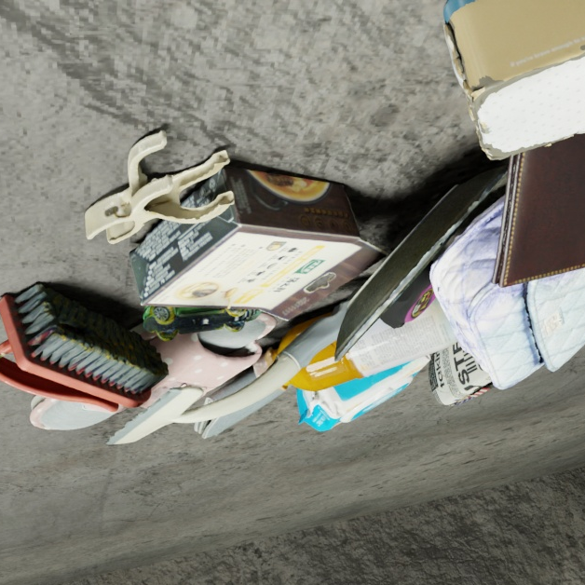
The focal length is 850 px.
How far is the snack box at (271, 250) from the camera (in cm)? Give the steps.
Edge pixels: (150, 230), (383, 253)
Real span ≈ 15.5 cm
Span in pixels = √((383 - 150)² + (253 - 230)²) = 234 px
Distance = focal length × real span / span in pixels = 850 × 15.5 / 234 = 56.3 cm
